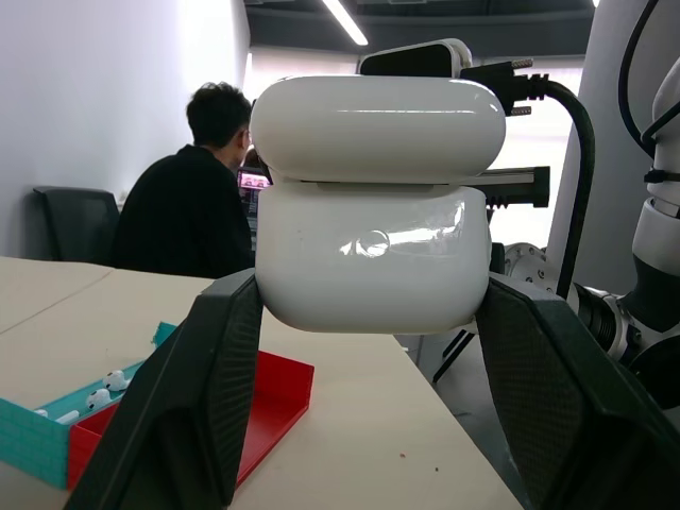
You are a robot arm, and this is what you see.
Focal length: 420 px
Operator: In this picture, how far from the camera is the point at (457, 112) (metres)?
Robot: 0.079 metres.
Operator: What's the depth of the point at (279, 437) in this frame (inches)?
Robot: 12.2 inches.
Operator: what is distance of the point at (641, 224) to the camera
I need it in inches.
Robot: 11.9 inches.
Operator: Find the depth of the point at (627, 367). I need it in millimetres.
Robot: 302 millimetres.
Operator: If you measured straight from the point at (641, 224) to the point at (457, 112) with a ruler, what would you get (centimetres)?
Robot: 30.1 centimetres.
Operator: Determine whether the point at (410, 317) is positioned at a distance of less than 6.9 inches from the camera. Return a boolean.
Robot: True
